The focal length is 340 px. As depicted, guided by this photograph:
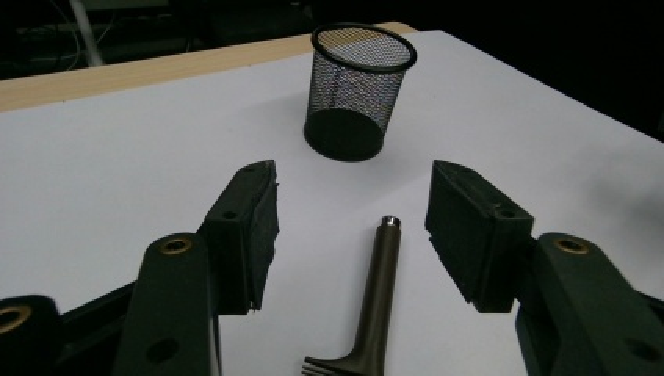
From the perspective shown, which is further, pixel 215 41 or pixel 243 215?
pixel 215 41

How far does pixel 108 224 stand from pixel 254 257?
0.212 metres

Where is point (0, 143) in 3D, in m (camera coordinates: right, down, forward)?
(-0.273, -0.037, 0.278)

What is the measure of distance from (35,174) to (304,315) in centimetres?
23.5

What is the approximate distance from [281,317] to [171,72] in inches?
13.86

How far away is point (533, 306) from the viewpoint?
2.85 inches

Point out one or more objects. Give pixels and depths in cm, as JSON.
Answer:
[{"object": "cup", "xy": [359, 90], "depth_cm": 27.6}]

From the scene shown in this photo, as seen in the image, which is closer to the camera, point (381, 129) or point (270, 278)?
point (270, 278)

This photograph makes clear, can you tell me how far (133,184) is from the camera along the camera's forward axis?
270 millimetres

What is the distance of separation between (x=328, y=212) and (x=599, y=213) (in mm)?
273

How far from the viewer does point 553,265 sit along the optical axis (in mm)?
65

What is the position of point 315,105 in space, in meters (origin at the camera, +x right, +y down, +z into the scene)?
(-0.015, -0.075, 0.308)

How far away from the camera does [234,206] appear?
0.082 m

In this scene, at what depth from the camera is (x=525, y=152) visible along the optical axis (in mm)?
389

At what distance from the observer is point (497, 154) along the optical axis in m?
0.377

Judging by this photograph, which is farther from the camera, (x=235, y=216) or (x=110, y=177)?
(x=110, y=177)

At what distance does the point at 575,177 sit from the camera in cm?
36.9

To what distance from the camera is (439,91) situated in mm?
459
